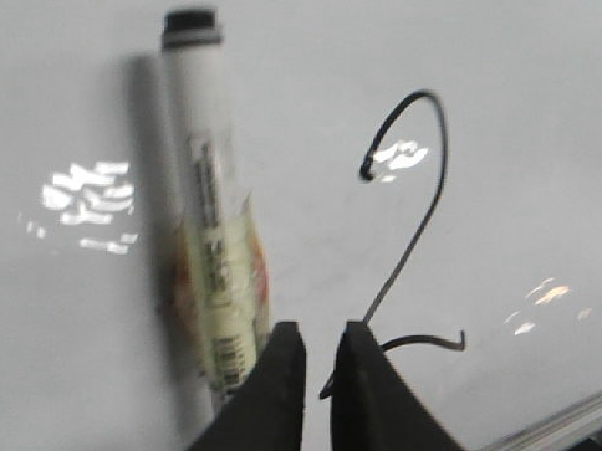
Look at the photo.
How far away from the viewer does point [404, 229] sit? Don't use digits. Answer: Twenty-three centimetres
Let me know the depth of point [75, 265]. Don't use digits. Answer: Sixteen centimetres
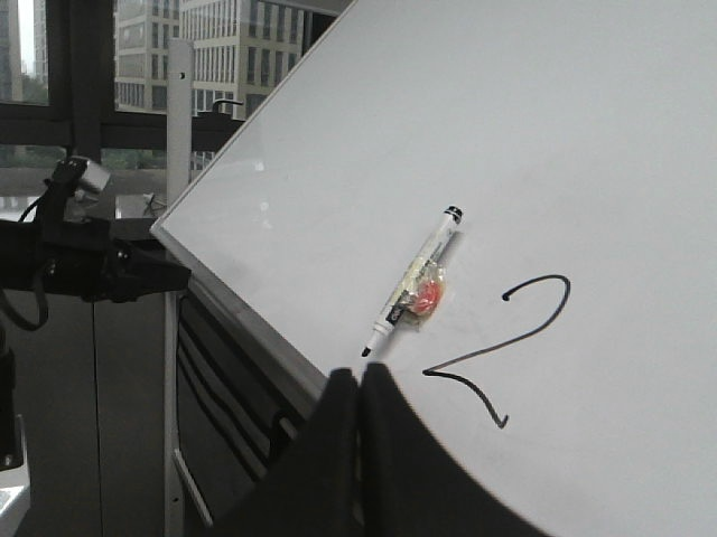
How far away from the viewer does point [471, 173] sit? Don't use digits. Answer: Forty-nine centimetres
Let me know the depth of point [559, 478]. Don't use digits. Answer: Twenty-nine centimetres
